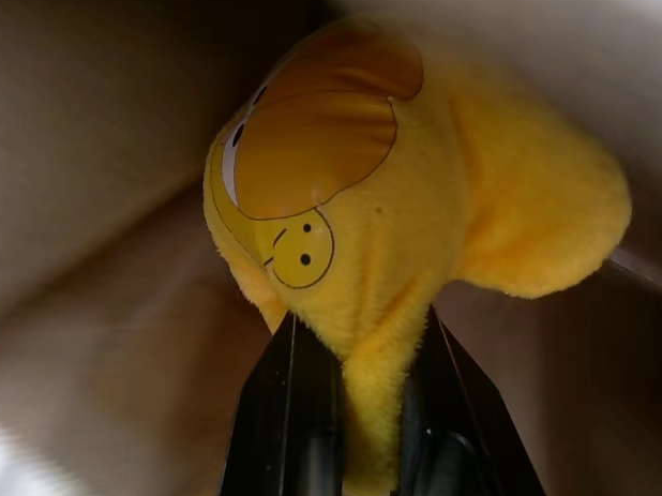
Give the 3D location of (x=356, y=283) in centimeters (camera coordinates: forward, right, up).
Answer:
(6.8, 0.4, -0.6)

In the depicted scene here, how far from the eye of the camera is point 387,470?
78 millimetres

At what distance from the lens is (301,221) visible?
0.073 metres

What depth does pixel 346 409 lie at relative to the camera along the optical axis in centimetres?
6.5

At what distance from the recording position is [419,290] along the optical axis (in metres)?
0.069

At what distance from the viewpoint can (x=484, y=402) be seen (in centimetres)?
6.5

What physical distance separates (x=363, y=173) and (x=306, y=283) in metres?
0.021

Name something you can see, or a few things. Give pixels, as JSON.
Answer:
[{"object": "yellow plush toy", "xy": [414, 197]}]

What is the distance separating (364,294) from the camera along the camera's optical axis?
6.8cm

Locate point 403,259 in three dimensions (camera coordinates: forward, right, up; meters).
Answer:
(0.070, 0.012, -0.002)

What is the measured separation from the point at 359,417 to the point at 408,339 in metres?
0.015

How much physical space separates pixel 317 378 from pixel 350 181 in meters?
0.033

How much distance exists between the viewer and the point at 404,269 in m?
0.070

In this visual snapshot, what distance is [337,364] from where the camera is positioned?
73mm

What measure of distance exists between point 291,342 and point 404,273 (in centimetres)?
2.2
